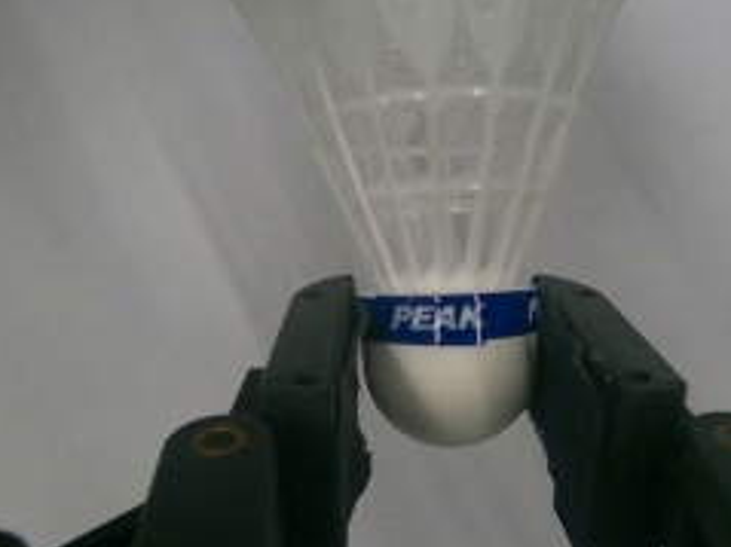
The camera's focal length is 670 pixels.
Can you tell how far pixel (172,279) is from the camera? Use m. 0.162 meters
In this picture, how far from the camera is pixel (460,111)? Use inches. 2.6 inches
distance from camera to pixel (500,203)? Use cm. 7.0 centimeters
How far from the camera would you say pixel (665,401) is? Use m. 0.065 meters
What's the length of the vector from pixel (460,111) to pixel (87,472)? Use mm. 135 millimeters
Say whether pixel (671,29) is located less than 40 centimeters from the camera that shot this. yes
